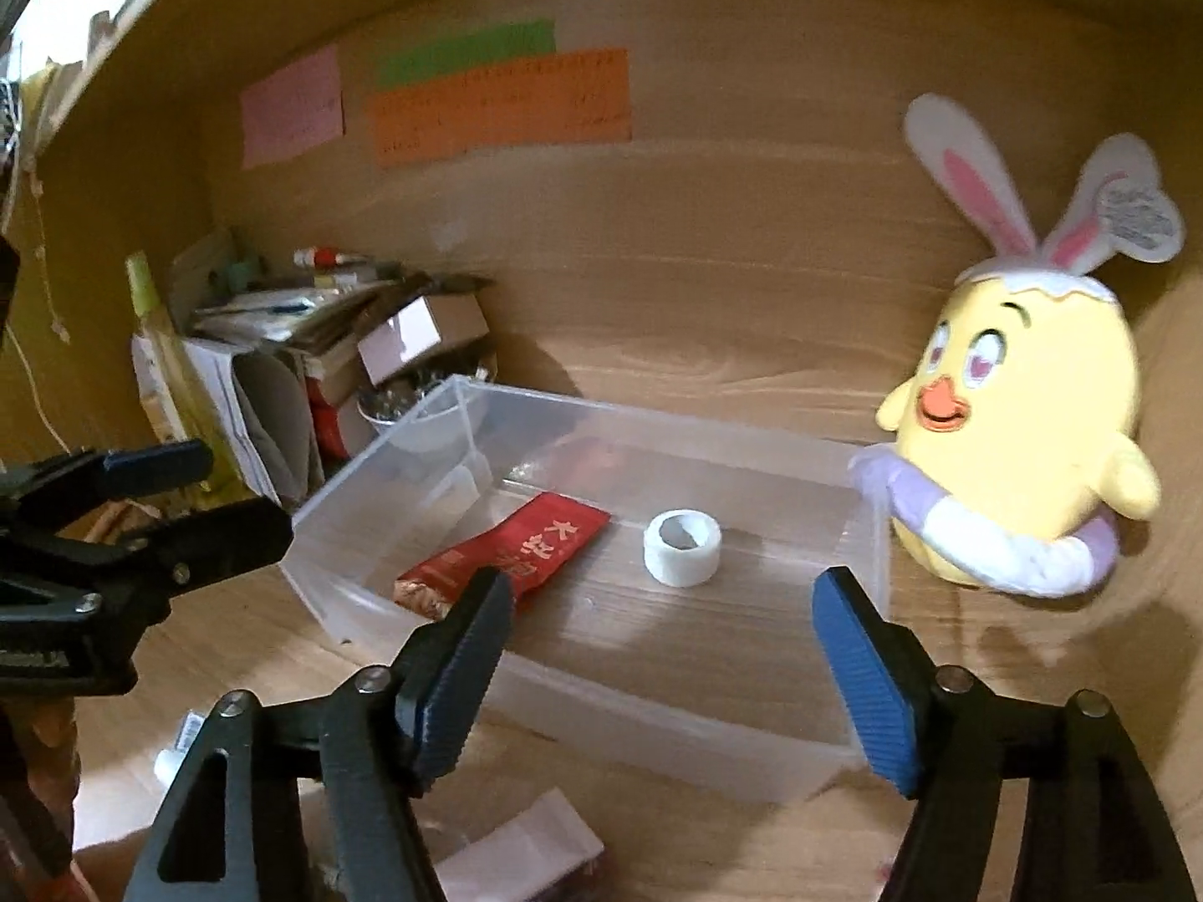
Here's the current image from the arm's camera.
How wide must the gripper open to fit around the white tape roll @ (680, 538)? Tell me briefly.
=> About 0.040m.
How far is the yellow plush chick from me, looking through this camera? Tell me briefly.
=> The yellow plush chick sits about 0.191m away.
